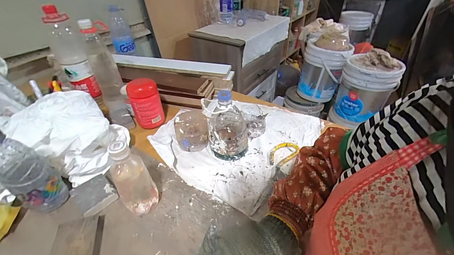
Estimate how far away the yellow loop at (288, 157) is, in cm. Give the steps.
Endpoints: (269, 163), (298, 145)
Actual size ≈ 8.7 cm
Size in the image = sqrt((298 - 269)^2 + (163 - 145)^2) = 34 px
Focal length ≈ 210 px
Distance from the camera = focal length * actual size / size in the image = 210 * 8.7 / 34 = 53.7 cm
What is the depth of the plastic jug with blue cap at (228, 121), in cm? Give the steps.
Endpoints: (226, 90), (229, 160)
Actual size ≈ 17.3 cm
Size in the image = sqrt((229 - 226)^2 + (160 - 90)^2) = 70 px
Distance from the camera = focal length * actual size / size in the image = 210 * 17.3 / 70 = 51.9 cm
